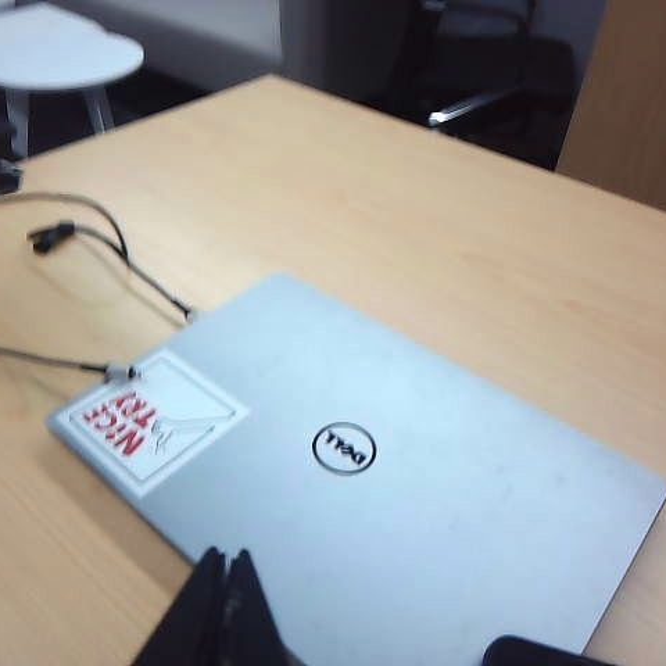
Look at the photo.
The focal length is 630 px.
Query: Is the laptop inside 60 centimetres of the manipulator's finger tips?
A: No
B: Yes
Result: B: Yes
